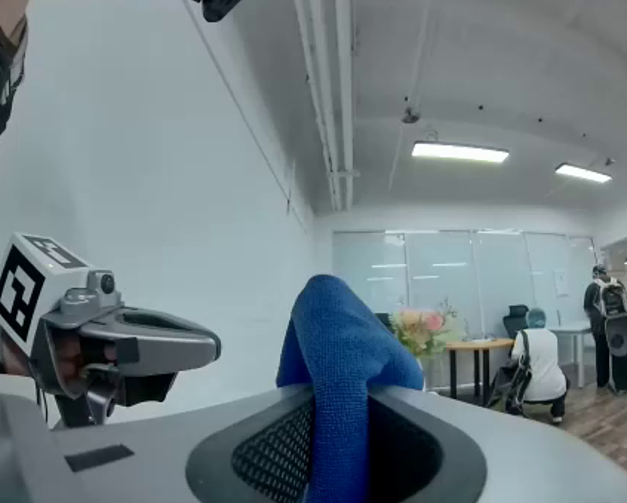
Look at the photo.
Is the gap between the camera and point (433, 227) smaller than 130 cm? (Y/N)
N
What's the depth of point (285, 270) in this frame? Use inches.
75.2 in
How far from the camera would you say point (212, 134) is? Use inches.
35.4 in
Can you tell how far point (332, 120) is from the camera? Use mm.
1851 mm
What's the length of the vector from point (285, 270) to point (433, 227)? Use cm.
240.6 cm
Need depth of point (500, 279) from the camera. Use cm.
264.0 cm
